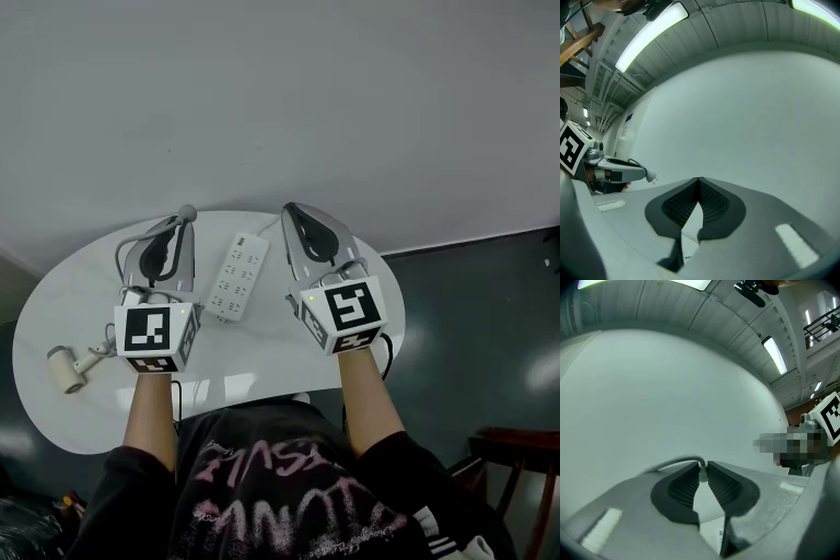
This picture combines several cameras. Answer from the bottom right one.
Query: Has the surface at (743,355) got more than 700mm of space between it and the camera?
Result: yes
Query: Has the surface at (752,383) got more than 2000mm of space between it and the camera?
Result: no
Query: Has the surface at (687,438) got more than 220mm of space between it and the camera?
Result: yes
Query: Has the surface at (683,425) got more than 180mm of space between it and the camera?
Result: yes
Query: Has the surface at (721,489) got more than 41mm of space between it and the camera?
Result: yes
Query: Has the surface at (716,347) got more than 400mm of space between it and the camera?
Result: yes
